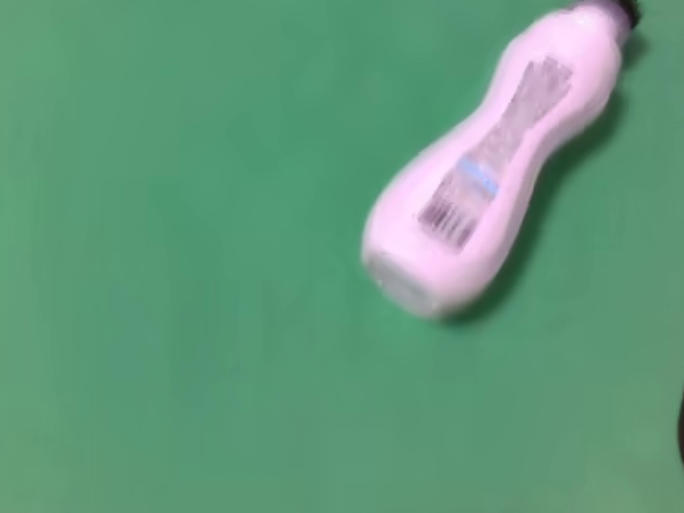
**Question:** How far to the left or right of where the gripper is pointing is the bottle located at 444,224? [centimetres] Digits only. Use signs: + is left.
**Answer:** -5.0

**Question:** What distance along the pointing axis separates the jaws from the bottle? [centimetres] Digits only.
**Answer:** 18.6

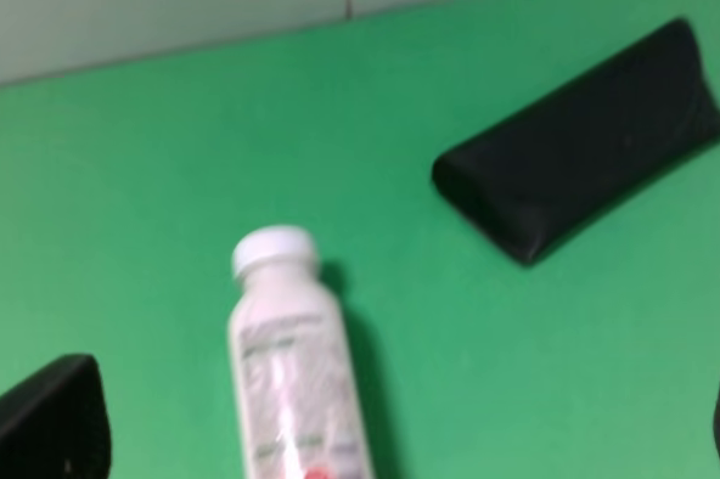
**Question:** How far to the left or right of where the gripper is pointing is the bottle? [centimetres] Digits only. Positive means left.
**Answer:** 4.2

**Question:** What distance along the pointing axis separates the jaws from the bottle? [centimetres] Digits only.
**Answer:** 16.4

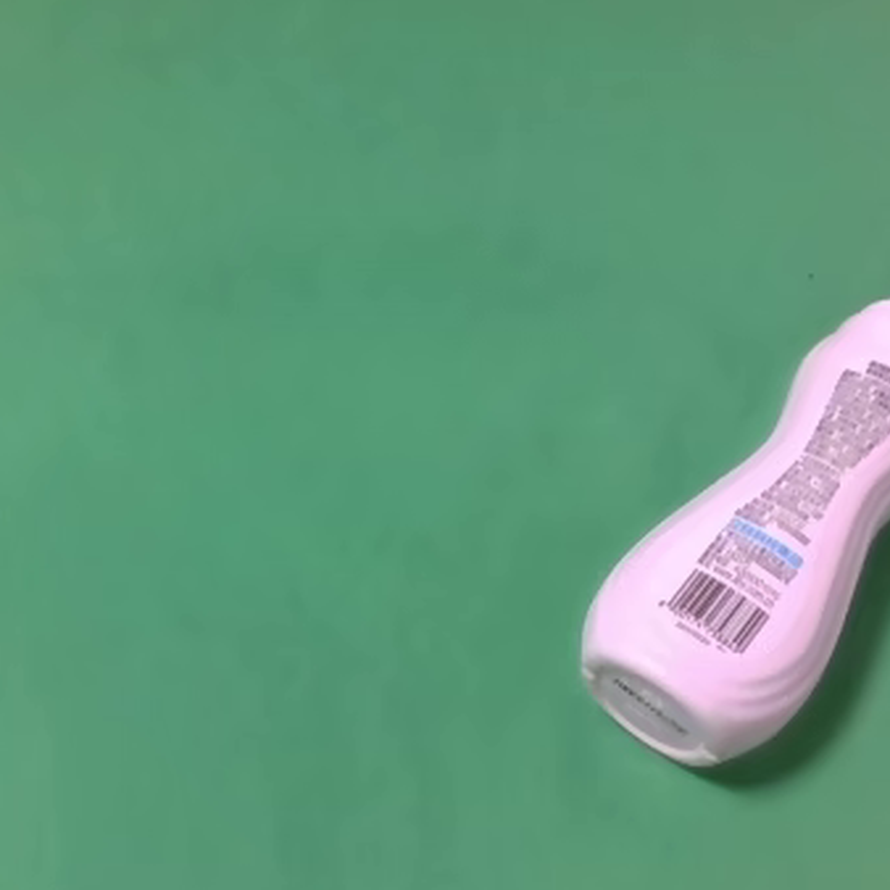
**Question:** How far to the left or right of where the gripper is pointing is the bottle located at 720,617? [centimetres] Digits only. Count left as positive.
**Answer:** -8.9

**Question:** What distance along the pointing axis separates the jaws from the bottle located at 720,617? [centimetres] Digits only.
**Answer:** 19.8

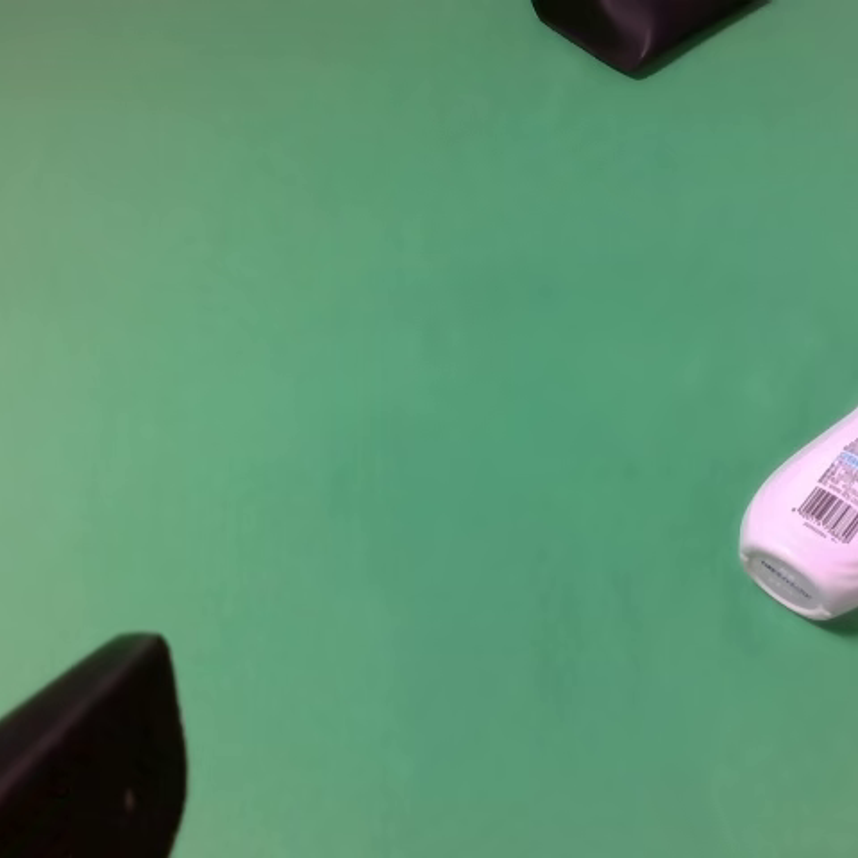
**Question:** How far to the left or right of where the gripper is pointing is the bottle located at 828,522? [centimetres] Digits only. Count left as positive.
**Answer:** -8.8

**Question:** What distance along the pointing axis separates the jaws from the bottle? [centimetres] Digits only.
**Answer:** 19.8

